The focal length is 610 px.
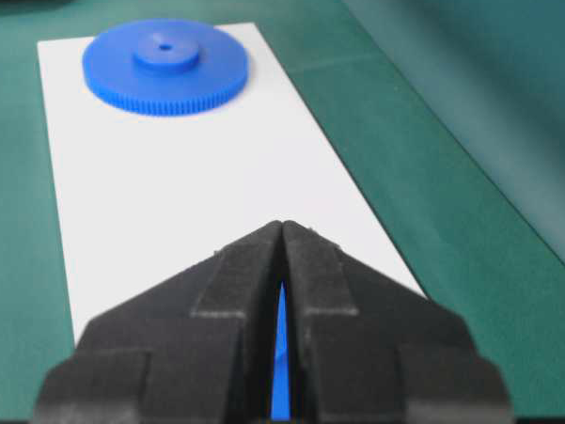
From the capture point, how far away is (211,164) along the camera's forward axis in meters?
0.380

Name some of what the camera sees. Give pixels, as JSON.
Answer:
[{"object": "large gear", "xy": [164, 63]}]

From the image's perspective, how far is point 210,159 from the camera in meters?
0.384

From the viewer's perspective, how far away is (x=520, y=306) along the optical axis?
0.339 meters

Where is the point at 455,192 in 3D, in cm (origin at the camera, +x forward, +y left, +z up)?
(40.3, -11.4, 1.3)

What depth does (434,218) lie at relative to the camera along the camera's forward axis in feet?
1.265

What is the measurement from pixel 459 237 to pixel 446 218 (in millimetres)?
17

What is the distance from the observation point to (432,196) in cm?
40.0

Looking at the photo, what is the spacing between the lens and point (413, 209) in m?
0.391

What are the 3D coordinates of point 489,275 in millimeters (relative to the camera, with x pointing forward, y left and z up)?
(354, -120, -37)

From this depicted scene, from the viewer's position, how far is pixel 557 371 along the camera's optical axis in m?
0.309

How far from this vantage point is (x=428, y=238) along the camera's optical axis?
37.4 centimetres
